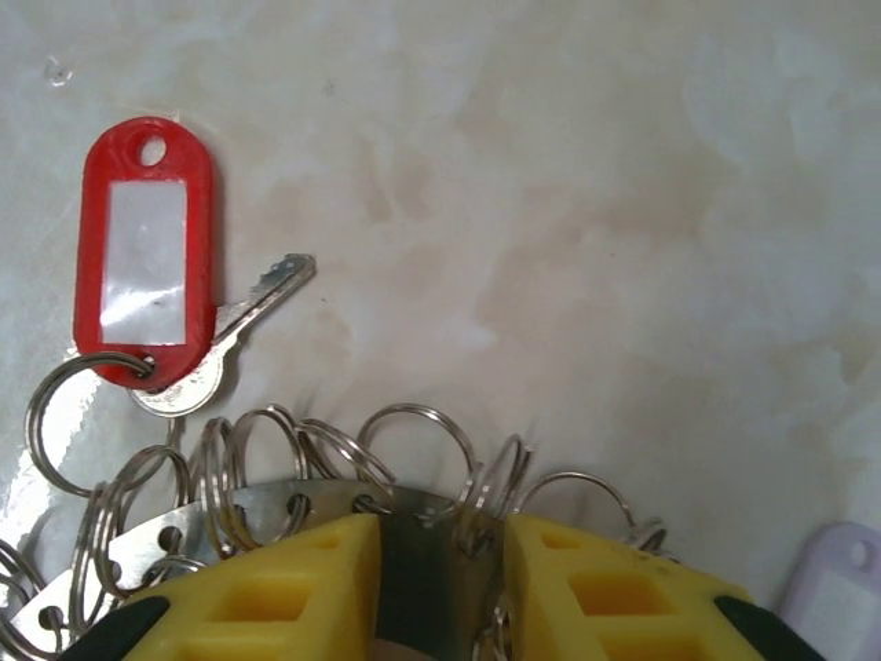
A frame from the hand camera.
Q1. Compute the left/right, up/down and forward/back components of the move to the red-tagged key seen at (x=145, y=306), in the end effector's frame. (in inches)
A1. It's 2.1 inches left, 1.4 inches up and 0.8 inches forward.

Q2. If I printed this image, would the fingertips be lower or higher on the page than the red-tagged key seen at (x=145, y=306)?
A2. The fingertips are lower in the image.

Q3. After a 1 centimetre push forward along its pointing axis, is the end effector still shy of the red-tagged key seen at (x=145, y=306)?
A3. yes

